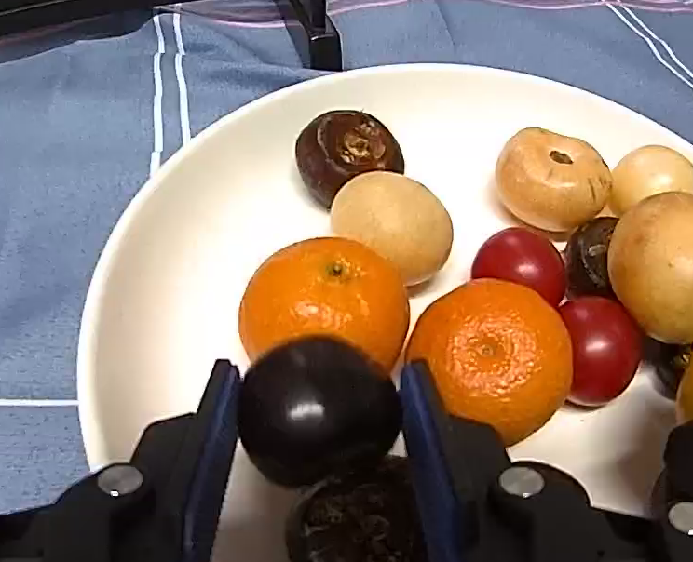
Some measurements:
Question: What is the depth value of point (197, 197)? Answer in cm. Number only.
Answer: 19

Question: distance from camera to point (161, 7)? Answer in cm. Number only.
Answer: 31

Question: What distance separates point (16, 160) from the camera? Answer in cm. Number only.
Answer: 23

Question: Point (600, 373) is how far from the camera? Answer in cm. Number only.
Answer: 15

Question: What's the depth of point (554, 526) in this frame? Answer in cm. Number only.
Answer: 7

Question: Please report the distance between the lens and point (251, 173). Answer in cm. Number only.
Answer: 20

